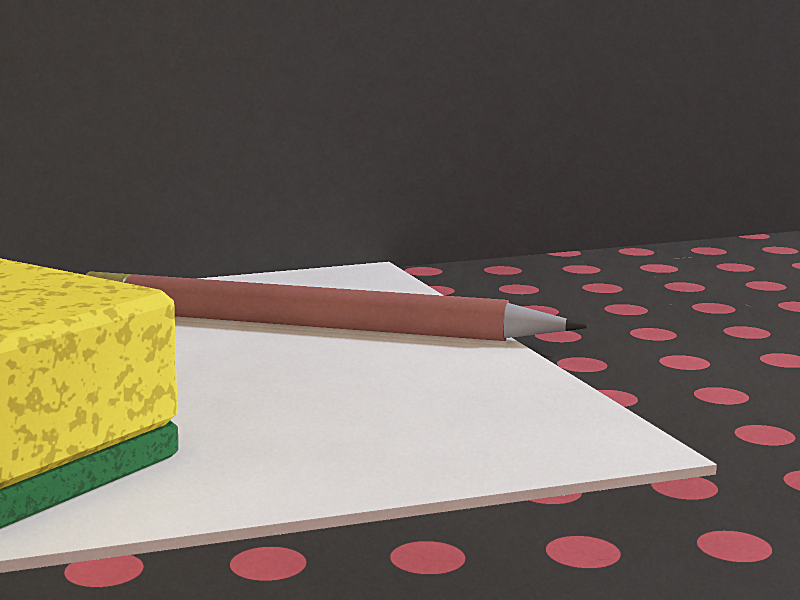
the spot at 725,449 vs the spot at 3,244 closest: the spot at 725,449
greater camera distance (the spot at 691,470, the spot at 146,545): the spot at 691,470
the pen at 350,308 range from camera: 311 mm
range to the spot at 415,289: 358 mm
